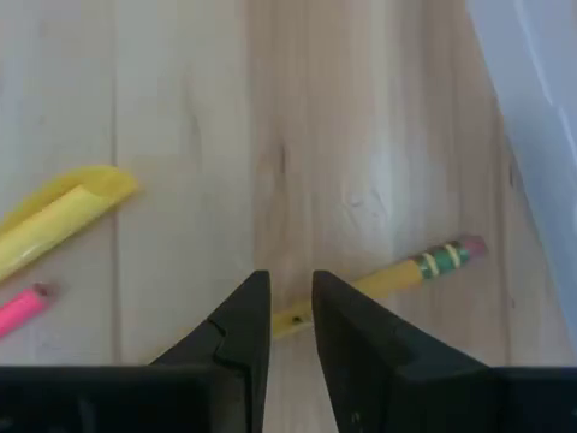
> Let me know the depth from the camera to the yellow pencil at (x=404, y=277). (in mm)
126
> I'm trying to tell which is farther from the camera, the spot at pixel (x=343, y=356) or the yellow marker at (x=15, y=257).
yellow marker at (x=15, y=257)
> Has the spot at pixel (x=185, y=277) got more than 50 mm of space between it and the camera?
yes
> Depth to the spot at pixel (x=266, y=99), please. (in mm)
131
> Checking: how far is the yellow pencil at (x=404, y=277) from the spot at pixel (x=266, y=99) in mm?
73
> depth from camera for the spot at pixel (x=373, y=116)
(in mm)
133
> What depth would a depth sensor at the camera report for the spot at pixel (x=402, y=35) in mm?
134
